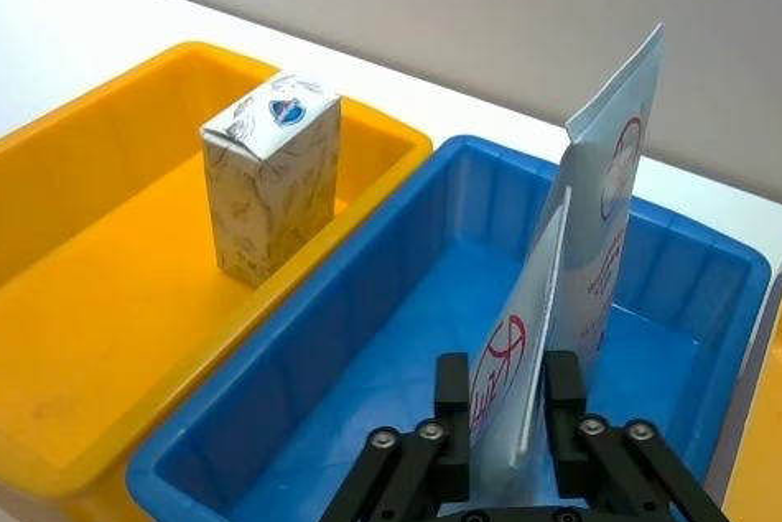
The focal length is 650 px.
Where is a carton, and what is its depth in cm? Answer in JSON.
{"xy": [270, 149], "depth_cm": 27.9}
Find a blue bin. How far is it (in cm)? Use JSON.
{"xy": [241, 471], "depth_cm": 27.1}
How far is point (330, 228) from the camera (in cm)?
29.9
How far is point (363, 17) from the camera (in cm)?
52.2
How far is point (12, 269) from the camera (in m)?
0.34
